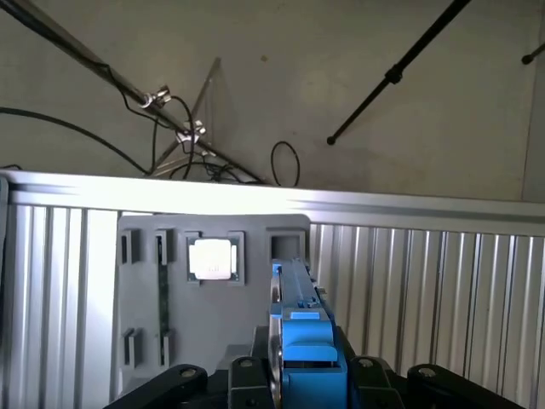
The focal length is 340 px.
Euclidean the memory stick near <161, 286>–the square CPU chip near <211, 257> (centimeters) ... 6.0
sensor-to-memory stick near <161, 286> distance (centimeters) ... 34.7
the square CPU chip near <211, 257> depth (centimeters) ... 35.0
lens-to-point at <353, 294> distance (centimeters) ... 37.4
